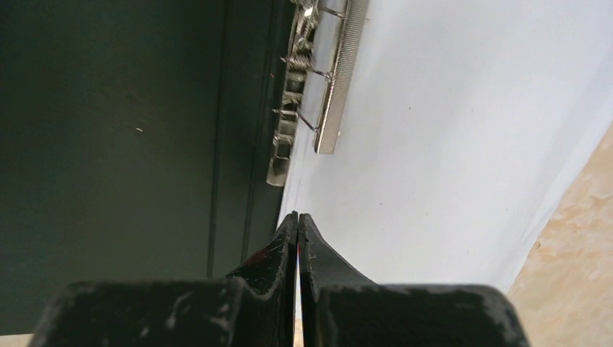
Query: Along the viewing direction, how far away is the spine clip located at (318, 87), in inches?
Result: 6.0 inches
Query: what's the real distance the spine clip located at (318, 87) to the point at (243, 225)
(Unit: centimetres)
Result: 8.8 centimetres
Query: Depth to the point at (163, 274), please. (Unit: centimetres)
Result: 18.2 centimetres
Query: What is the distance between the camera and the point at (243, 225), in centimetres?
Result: 18.0 centimetres
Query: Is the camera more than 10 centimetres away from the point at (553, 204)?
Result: Yes
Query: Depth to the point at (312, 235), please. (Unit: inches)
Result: 4.4 inches
